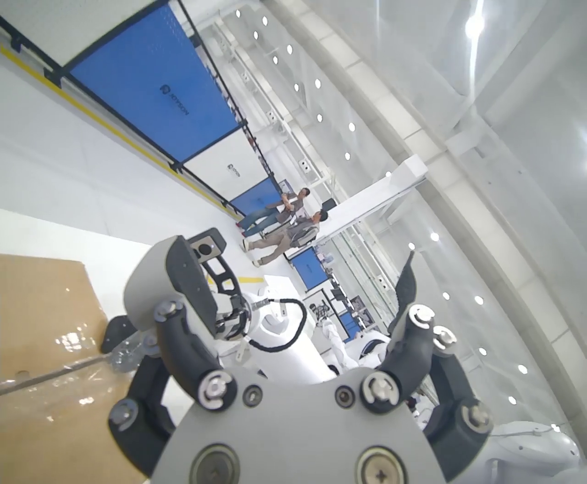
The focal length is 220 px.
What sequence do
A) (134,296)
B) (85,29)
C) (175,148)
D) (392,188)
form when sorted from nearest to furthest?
(134,296), (85,29), (175,148), (392,188)

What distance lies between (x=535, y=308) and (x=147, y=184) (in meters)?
5.739

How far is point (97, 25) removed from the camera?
1350 mm

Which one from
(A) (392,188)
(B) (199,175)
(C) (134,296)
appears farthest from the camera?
(A) (392,188)

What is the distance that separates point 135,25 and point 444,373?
8.246 feet

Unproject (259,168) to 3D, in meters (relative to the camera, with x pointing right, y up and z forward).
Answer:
(-0.667, 1.231, 3.642)

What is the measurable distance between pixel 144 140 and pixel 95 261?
260.9 cm

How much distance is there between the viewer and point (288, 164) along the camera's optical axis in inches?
230.22

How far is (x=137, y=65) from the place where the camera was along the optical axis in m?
1.692

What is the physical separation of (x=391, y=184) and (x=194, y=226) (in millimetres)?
3519

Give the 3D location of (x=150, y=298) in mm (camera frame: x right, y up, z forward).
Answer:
(-54, -20, 77)

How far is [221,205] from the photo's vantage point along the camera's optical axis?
390.5 cm

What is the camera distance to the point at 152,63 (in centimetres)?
173.6

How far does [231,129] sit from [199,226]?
1.281 metres

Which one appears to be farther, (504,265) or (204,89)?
(504,265)

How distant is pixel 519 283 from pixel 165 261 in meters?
5.110

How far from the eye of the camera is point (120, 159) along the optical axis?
1.802 meters

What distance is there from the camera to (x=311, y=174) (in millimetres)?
5988

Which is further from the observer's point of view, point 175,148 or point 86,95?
point 175,148

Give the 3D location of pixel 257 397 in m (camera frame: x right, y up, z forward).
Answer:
(-0.012, -0.043, 0.059)

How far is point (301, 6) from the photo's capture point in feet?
15.106

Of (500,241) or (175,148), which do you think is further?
(500,241)

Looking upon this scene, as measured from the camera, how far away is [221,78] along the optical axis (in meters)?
2.152
